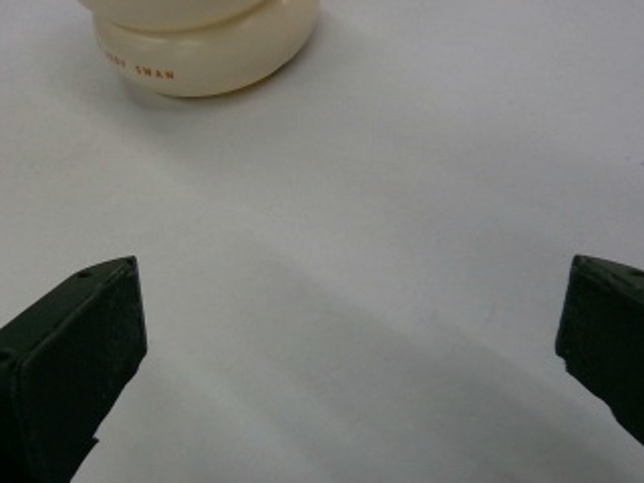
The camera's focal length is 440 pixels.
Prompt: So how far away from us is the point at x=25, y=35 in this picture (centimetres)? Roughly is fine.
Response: 23 centimetres

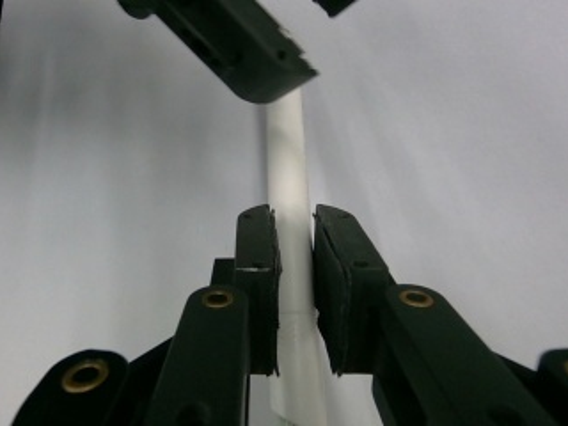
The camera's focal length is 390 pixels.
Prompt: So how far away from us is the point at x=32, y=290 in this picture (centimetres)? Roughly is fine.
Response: 15 centimetres

